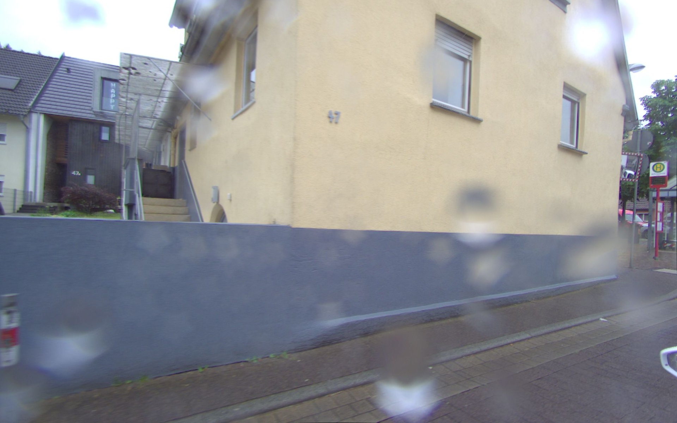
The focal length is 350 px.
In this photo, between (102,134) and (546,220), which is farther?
(102,134)

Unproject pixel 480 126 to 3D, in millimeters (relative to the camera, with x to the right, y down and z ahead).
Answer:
(2104, -1274, 5223)

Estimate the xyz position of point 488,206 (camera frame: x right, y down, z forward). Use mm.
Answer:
(2332, -112, 5492)

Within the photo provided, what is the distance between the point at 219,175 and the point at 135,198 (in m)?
3.54

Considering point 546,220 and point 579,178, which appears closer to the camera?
point 546,220

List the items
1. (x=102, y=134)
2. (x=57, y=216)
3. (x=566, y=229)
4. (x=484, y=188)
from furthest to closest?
1. (x=102, y=134)
2. (x=57, y=216)
3. (x=566, y=229)
4. (x=484, y=188)

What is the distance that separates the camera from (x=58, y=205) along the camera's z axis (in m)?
21.6

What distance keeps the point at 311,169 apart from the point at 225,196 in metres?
2.39

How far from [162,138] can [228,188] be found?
8.36 meters

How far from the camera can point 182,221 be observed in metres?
8.44

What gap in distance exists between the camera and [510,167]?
18.8 feet

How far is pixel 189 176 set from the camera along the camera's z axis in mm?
8418

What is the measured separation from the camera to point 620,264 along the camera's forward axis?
998 cm

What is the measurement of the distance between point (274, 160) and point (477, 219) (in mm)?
3269

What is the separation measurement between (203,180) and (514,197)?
5887 mm

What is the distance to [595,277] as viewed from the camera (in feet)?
25.0

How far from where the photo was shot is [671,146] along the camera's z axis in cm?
1840

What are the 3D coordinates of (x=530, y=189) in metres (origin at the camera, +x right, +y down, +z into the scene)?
(3.37, -0.41, 6.17)

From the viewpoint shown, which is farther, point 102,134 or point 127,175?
point 102,134

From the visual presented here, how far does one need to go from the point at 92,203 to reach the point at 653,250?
27.9m

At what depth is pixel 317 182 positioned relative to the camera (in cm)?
376

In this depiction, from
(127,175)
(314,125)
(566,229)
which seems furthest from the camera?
(127,175)

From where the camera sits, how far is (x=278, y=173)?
379cm
